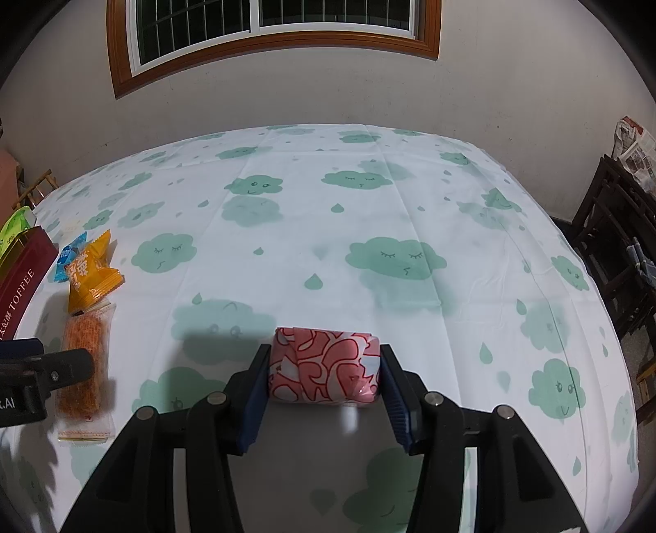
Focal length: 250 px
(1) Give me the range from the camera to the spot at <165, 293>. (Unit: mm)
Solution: 154 millimetres
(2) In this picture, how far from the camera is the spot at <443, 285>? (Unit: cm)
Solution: 15.7 centimetres
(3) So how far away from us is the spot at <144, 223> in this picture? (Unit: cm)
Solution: 21.4 centimetres
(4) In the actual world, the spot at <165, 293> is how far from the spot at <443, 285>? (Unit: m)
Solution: 0.193 metres
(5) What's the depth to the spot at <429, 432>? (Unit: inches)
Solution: 2.5 inches
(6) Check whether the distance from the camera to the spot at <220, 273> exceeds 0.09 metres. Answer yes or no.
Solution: Yes
